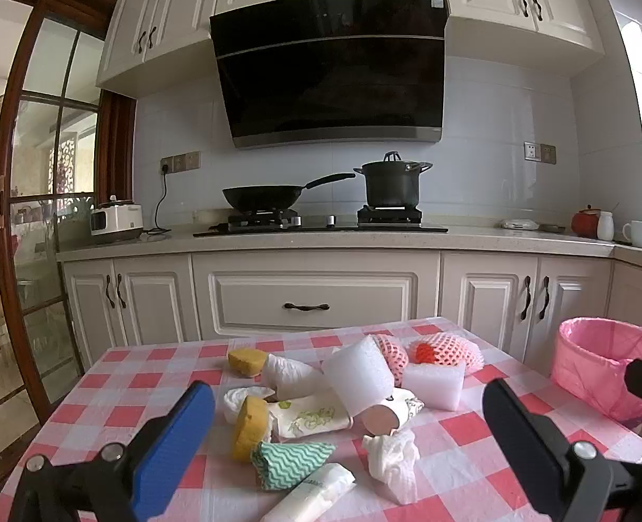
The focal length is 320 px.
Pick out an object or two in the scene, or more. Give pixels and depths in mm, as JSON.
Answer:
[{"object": "green wavy cloth", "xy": [287, 459], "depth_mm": 259}, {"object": "yellow sponge", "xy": [248, 428], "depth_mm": 290}, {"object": "white foam block", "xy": [435, 383], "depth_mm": 382}, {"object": "paper cup", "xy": [387, 414], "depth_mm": 326}, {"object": "rolled foam sheet", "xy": [358, 372], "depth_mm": 324}, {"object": "white packet", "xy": [308, 499], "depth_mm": 221}]

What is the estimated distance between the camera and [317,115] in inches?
49.07

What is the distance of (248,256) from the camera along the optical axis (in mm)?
931

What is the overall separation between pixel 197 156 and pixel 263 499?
5.223 feet

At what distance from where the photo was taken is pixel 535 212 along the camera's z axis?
49.33 inches

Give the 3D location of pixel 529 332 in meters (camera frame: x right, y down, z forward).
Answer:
(0.618, 0.202, 0.805)

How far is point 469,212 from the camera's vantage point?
132.0cm

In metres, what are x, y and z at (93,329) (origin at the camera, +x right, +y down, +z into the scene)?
(-0.994, 0.265, 1.131)

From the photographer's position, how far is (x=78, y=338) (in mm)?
1170

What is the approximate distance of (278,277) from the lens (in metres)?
0.928

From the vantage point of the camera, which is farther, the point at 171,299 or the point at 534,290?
the point at 171,299

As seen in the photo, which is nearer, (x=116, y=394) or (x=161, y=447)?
(x=161, y=447)

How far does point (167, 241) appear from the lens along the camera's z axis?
3.151 feet

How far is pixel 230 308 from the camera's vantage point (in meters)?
0.975

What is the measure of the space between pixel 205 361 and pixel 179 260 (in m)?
0.520

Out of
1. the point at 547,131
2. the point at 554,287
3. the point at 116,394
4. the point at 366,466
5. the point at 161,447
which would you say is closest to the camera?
the point at 161,447

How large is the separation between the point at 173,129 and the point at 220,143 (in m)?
0.332

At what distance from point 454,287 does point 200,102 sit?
1500 millimetres
